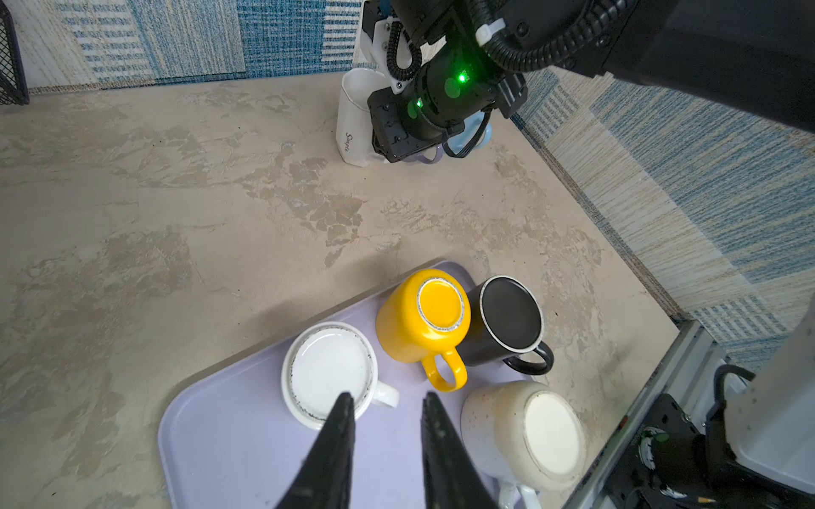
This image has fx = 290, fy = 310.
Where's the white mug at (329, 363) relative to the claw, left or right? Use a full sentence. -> Horizontally, the white mug at (329, 363) is offset from the gripper to the left.
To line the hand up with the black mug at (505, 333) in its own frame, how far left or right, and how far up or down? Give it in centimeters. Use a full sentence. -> The in-plane displacement from the gripper axis to the black mug at (505, 333) amounts to 12.0 centimeters to the right and 11.8 centimeters down.
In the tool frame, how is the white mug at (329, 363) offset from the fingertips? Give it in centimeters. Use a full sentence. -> The hand-frame displacement from the fingertips to the white mug at (329, 363) is 5.1 centimeters to the left, 10.7 centimeters down and 11.7 centimeters forward.
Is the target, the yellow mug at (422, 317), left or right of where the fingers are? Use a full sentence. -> To reach the yellow mug at (422, 317), the hand has to go right.
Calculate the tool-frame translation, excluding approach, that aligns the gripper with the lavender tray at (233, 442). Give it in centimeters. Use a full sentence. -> The in-plane displacement from the gripper axis to the lavender tray at (233, 442) amounts to 14.4 centimeters to the left and 18.5 centimeters down.
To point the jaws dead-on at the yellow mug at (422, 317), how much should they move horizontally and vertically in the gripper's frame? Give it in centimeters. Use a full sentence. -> To line the gripper up with the yellow mug at (422, 317) in its own frame, it should move 3.2 centimeters to the right and 9.0 centimeters down.
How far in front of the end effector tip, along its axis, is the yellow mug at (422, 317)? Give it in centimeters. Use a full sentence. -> For the fingertips to be even with the yellow mug at (422, 317), the arm must advance 15.2 centimeters.
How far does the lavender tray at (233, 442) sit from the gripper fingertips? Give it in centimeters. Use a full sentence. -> The separation between the fingertips and the lavender tray at (233, 442) measures 25.5 centimeters.
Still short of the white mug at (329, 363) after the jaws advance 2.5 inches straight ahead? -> yes
